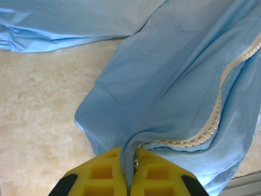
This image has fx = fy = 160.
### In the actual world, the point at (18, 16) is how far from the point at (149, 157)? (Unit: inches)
Approx. 17.2 in.

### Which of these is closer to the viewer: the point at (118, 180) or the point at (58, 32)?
The point at (118, 180).

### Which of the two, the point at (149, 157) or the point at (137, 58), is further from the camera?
The point at (137, 58).

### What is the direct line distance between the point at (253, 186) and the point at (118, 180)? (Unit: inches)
Approx. 19.1 in.

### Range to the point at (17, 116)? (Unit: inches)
Approx. 14.7 in.

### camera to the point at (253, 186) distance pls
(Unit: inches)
Approx. 15.3 in.

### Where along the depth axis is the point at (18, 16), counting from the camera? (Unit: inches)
Approx. 14.1 in.

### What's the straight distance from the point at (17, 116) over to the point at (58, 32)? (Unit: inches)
Approx. 8.7 in.

